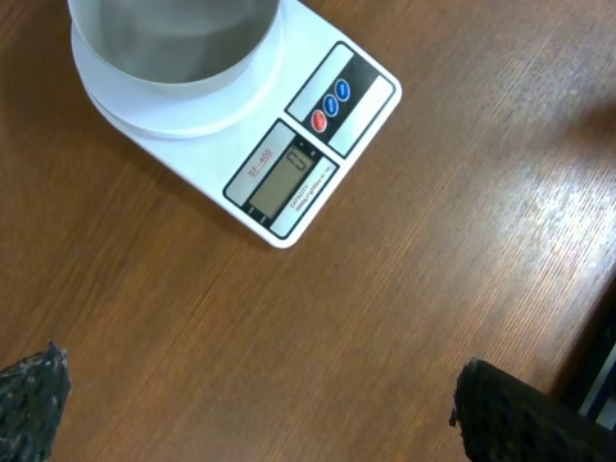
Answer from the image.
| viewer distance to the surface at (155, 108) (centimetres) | 26.6 |
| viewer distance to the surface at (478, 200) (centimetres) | 32.9 |
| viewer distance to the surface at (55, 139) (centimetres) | 29.3 |
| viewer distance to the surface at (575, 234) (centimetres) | 33.6 |
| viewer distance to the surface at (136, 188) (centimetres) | 29.7 |
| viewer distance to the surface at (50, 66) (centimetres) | 29.7 |
